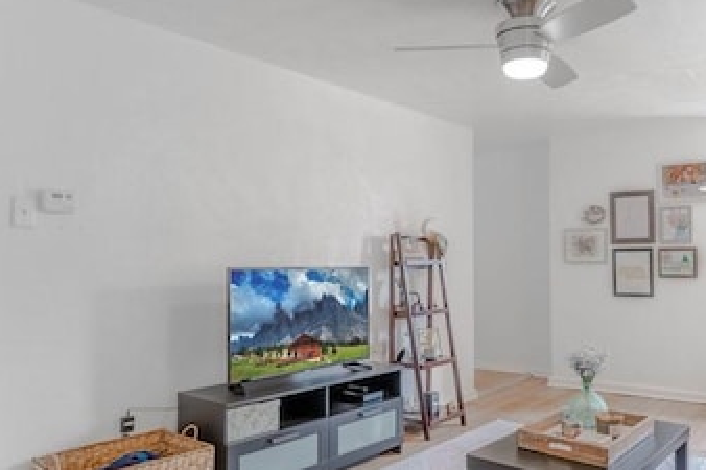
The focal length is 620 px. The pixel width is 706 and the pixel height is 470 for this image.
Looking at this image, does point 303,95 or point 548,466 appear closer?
point 548,466

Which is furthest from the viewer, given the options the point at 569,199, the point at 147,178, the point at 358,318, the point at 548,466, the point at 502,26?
the point at 569,199

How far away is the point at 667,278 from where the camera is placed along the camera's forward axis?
505cm

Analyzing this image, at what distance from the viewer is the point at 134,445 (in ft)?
9.93

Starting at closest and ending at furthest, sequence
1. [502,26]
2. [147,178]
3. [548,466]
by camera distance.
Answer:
[548,466]
[502,26]
[147,178]

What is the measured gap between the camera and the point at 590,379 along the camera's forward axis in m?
2.60

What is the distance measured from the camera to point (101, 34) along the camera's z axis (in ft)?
10.4

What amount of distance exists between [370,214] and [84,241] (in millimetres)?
1976

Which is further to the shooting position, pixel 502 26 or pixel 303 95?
pixel 303 95

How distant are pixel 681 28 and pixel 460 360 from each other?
124 inches

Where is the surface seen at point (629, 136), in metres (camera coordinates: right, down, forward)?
(2.50, -0.89, 5.27)

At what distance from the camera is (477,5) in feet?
9.17

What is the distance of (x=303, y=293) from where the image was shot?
3.58 metres

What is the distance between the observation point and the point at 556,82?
294cm

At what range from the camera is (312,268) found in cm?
375

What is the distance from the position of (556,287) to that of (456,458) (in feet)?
8.53

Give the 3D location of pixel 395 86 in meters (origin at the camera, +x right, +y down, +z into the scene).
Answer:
(0.31, -0.99, 4.19)

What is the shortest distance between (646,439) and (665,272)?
297 centimetres

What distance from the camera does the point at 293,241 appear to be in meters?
3.96

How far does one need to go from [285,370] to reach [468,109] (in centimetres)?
251

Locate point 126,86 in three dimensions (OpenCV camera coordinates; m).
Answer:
(-1.08, -0.72, 3.25)

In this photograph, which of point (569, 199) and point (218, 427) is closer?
point (218, 427)

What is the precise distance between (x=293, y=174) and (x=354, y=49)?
90 centimetres
